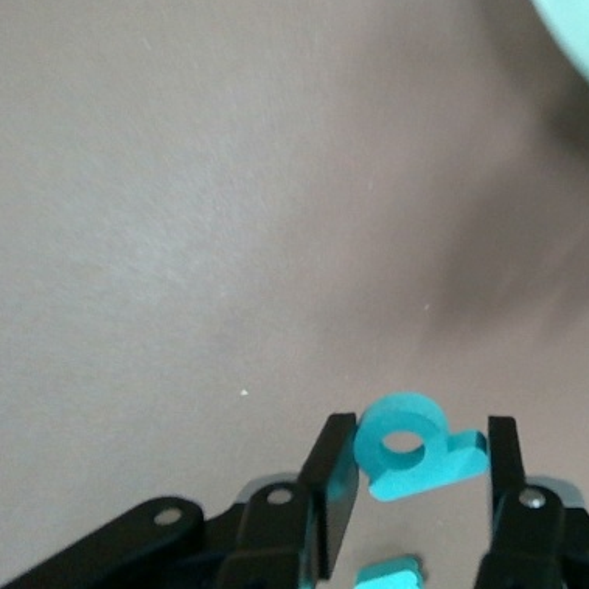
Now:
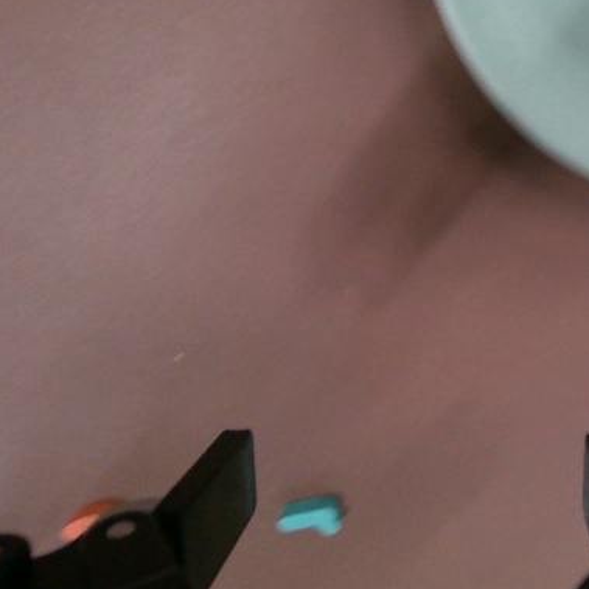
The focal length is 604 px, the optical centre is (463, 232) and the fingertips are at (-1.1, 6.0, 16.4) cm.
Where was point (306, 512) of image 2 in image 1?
[385, 576]
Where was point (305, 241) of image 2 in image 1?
[379, 252]
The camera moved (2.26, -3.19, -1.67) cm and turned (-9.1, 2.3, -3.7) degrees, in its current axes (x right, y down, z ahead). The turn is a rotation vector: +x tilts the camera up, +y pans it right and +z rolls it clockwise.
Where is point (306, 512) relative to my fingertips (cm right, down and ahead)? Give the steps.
Match in image 1: (385, 576)
Lens distortion: small
Without the rotation = (385, 576) rotated by (9.1, -2.3, 3.7) degrees = (349, 454)
Disparity in y = 454 − 512 = -58 px
Pixels from centre = 454 − 232 = 222 px
Depth = (focal length × move down − pixels from centre × move ahead) / disparity = (604 × (-3.19) − 222 × (-1.67)) / (-58) = (-1926.76 − (-370.74)) / (-58) = -1556.02 / (-58) = 26.8 cm
Right of the camera ≈ -7.1 cm
Down from the camera ≈ 12.6 cm
From the fingertips = (right, down, depth) − fingertips = (-7.1, 12.6, 26.8) − (-1.1, 6.0, 16.4) = (-6.0, 6.6, 10.4) cm
Would the fingertips close on that exact spot? no
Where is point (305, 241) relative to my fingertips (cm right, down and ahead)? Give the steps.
Match in image 1: (379, 252)
Lens distortion: small
Without the rotation = (379, 252) rotated by (9.1, -2.3, 3.7) degrees = (355, 149)
Disparity in y = 149 − 241 = -92 px
Pixels from centre = 149 − 232 = -83 px
Depth = (focal length × move down − pixels from centre × move ahead) / disparity = (604 × (-3.19) − (-83) × (-1.67)) / (-92) = (-1926.76 − 138.61) / (-92) = -2065.37 / (-92) = 22.4 cm
Right of the camera = (x − centre x) × depth / focal length = (305 − 463) × 22.4 / 604 = -5.9 cm
Down from the camera = (y − centre y) × depth / focal length = (241 − 232) × 22.4 / 604 = 0.3 cm
From the fingertips = (right, down, depth) − fingertips = (-5.9, 0.3, 22.4) − (-1.1, 6.0, 16.4) = (-4.8, -5.7, 6.0) cm
Would the fingertips close on that exact spot? no
